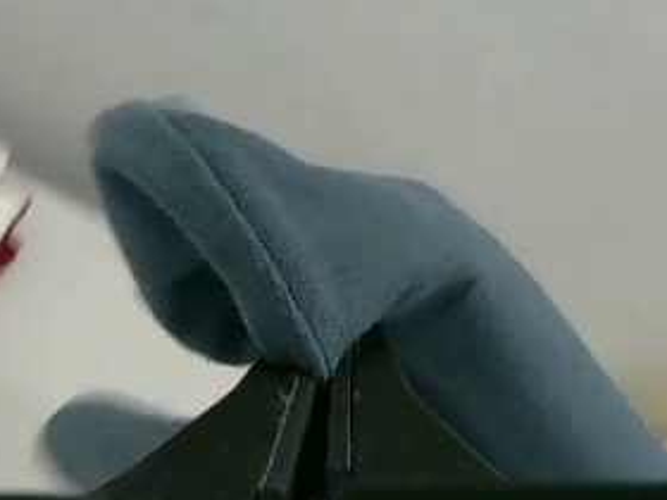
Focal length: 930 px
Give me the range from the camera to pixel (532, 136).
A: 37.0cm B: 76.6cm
B: 76.6cm

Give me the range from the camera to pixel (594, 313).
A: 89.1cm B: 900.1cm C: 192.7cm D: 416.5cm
A: 89.1cm

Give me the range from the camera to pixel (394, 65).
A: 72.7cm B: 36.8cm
A: 72.7cm

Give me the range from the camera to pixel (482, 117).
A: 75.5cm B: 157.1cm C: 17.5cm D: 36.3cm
A: 75.5cm

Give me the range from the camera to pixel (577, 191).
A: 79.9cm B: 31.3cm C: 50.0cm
A: 79.9cm

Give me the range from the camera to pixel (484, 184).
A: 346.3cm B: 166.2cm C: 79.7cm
C: 79.7cm

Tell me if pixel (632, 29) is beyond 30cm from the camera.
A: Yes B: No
A: Yes

